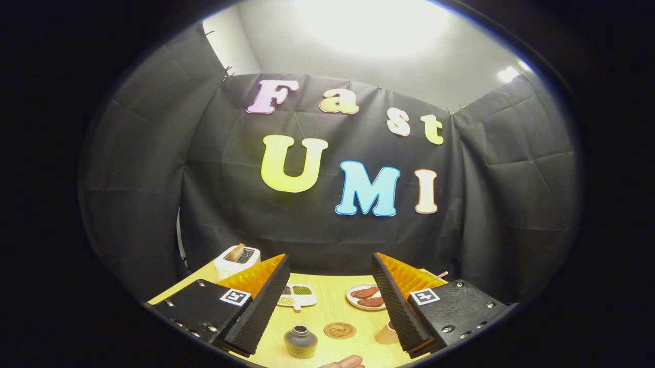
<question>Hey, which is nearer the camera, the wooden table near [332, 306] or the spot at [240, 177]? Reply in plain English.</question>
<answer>Depth-wise, of the wooden table near [332, 306] and the spot at [240, 177], the nearer is the wooden table near [332, 306].</answer>
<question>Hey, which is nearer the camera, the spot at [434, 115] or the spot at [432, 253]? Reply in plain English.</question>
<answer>Depth-wise, of the spot at [434, 115] and the spot at [432, 253], the nearer is the spot at [432, 253].</answer>
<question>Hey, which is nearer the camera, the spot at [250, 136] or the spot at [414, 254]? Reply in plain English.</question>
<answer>Depth-wise, of the spot at [250, 136] and the spot at [414, 254], the nearer is the spot at [250, 136].</answer>
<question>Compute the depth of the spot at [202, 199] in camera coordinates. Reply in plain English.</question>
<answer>In camera coordinates, the spot at [202, 199] has a depth of 0.648 metres.</answer>
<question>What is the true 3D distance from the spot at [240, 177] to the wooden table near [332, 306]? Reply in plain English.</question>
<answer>The actual distance between the spot at [240, 177] and the wooden table near [332, 306] is close to 0.709 metres.</answer>
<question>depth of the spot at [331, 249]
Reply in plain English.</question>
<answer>In this image, the depth of the spot at [331, 249] is roughly 0.752 metres.</answer>
